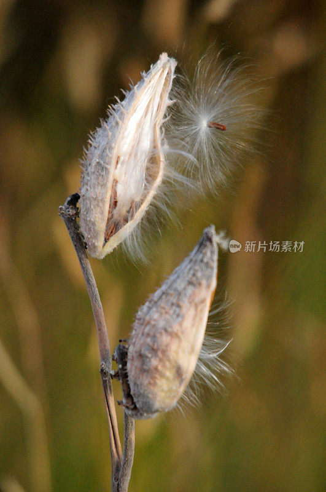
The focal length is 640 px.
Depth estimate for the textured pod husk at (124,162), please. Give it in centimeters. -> 25
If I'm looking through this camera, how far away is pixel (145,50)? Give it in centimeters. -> 33
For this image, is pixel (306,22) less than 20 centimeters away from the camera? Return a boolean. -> false
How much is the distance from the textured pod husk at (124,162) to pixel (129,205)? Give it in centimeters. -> 2
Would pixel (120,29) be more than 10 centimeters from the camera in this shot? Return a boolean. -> true
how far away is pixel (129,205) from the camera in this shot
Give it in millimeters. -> 261
